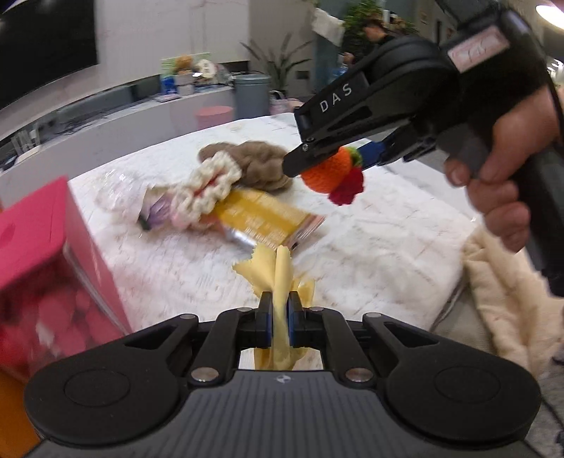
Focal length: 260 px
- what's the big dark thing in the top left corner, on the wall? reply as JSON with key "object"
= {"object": "black screen, looks like a TV"}
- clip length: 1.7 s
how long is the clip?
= 1.7 s
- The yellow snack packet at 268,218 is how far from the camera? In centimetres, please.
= 25
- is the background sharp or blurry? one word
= Blurry
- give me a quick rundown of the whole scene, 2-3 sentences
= A black gripper with pale yellow fingertips points at a white table holding a small pile of soft items and a yellow packet, with a reddish-pink box on the left. On the right, a hand holds another black device by its handle. Behind the table there's a room with a counter, some plants and a person in the distance.
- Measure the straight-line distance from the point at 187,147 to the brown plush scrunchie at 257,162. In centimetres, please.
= 27
